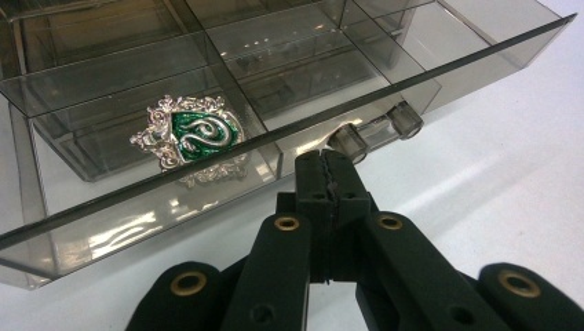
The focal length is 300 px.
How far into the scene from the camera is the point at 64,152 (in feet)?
0.501

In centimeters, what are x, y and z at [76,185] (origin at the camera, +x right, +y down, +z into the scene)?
(-12.9, 1.2, 17.8)

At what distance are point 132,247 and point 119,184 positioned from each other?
0.144 feet

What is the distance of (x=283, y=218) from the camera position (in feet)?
0.248

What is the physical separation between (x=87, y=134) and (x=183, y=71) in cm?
5.9

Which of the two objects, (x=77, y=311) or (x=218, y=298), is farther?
(x=77, y=311)

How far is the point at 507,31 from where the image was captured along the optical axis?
15.2 cm

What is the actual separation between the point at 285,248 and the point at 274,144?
3.0cm

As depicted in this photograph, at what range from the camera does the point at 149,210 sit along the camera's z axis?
8.8cm

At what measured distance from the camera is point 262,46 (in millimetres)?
169

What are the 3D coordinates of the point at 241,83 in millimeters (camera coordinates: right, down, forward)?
(-30, -49, 179)

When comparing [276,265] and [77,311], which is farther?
[77,311]

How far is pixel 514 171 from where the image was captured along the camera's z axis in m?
0.201

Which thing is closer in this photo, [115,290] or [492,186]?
[115,290]

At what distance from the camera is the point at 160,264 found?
0.155m

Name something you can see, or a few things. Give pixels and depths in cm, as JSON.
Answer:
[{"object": "green snake", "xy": [189, 137], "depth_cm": 10.1}]

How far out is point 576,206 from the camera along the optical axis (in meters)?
0.189

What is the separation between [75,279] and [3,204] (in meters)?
0.067
